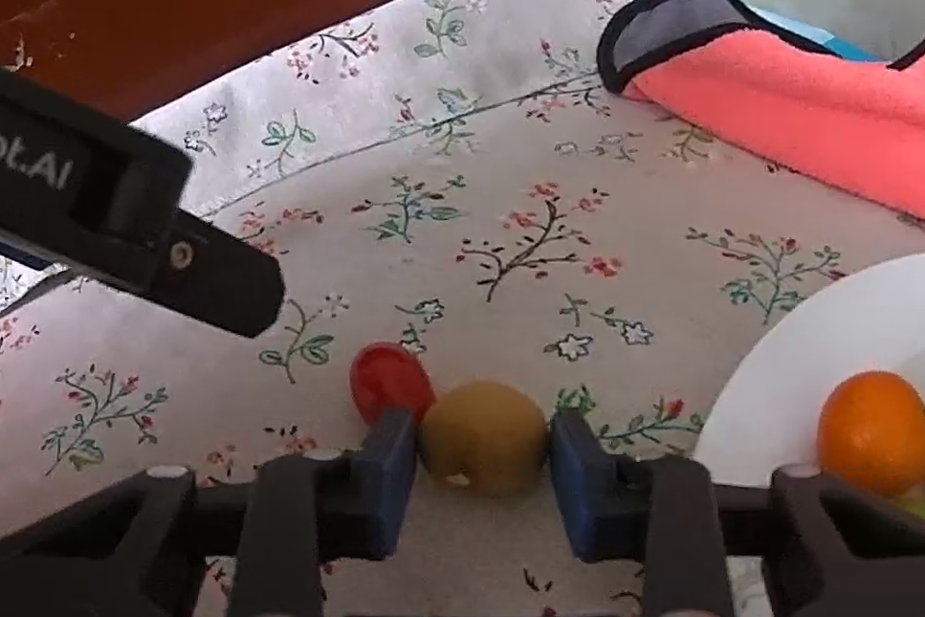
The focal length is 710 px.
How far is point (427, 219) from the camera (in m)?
0.250
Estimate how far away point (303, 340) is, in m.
0.212
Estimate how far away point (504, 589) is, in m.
0.147
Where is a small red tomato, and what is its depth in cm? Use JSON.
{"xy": [385, 374], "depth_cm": 17.9}
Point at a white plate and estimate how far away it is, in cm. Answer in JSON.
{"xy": [916, 319], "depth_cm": 17.3}
